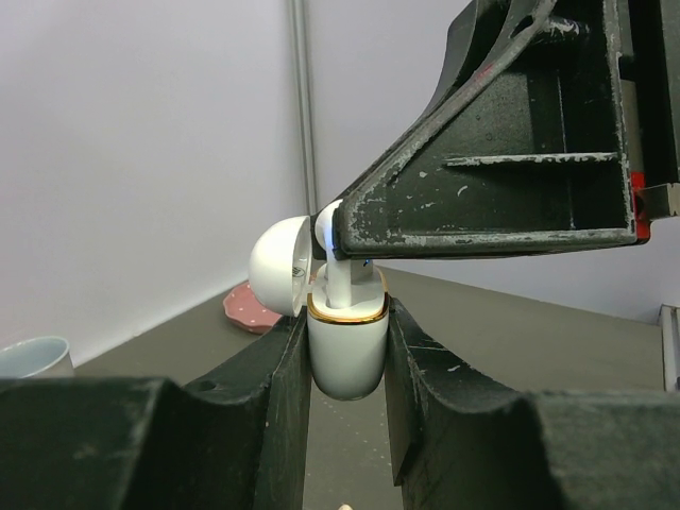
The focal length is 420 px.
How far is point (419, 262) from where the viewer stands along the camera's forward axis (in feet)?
2.93

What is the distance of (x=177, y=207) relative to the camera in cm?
73.5

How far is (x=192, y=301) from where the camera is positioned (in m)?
0.79

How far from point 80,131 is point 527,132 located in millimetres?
647

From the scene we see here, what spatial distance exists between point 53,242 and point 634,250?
0.90 metres

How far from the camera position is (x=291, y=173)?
96.3cm

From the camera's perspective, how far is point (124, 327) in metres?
0.69

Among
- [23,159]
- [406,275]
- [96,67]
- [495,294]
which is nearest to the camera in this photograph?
[23,159]

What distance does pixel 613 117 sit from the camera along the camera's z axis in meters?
0.11

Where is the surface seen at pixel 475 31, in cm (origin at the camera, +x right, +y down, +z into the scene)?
(4.8, -8.3, 15.2)

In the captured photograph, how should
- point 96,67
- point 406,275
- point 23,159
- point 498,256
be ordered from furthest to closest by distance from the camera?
1. point 406,275
2. point 96,67
3. point 23,159
4. point 498,256

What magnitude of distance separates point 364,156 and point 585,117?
2.647ft

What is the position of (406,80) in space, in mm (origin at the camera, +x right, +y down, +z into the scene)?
(118, -339, 799)

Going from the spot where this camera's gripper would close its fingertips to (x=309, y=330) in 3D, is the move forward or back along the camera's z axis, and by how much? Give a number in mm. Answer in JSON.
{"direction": "back", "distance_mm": 36}

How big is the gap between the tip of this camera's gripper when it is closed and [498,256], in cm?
5.6

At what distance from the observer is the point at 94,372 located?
1.921 feet

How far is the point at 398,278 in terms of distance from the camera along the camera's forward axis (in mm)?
837

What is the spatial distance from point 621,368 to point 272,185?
28.16 inches

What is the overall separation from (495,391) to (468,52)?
128 mm

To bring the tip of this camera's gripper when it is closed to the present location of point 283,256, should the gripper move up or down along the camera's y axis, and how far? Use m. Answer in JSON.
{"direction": "up", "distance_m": 0.019}

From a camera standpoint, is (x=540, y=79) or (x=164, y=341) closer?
(x=540, y=79)

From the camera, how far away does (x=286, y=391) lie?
0.08 m

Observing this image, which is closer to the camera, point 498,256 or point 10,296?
point 498,256

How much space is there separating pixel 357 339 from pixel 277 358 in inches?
0.91

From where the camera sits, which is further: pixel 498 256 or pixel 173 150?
pixel 173 150

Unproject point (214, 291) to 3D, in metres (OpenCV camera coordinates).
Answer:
(-0.264, 0.072, 0.833)

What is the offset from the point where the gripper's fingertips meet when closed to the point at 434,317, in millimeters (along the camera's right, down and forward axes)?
(146, 83, 542)
